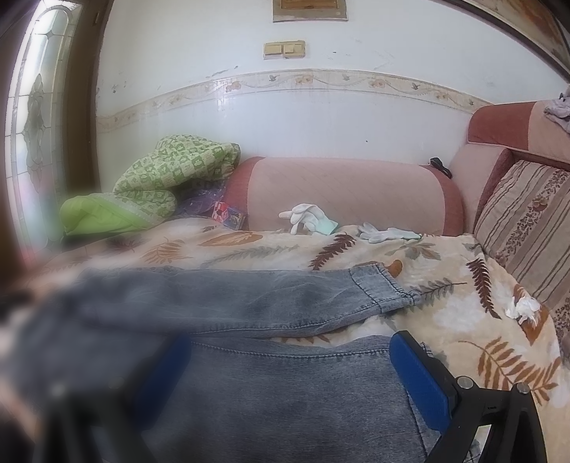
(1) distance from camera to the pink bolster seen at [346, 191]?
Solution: 69.0 cm from the camera.
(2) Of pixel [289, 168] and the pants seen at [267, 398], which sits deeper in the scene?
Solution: That would be pixel [289, 168].
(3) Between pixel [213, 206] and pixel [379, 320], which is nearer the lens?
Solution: Pixel [379, 320] is closer to the camera.
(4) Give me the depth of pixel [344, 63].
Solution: 80.3 cm from the camera.
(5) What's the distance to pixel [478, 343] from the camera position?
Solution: It's roughly 22.8 cm from the lens.
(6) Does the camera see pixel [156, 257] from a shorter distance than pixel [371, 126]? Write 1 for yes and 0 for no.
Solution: 1
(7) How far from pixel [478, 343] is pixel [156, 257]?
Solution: approx 65.6 cm
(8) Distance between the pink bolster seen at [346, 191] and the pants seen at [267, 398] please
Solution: Around 60.8 cm, point to point.
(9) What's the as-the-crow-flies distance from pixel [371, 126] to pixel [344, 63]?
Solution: About 30.0 cm, straight-line.
